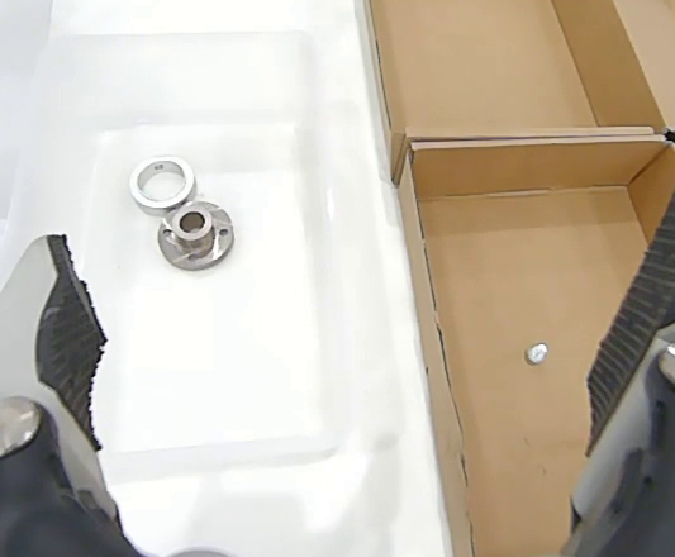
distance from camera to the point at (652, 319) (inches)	3
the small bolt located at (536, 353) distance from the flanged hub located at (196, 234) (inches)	10
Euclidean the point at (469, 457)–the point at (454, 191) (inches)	8
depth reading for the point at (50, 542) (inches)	3
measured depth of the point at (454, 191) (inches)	19
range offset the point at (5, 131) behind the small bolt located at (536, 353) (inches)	37
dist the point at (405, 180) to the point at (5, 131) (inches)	49
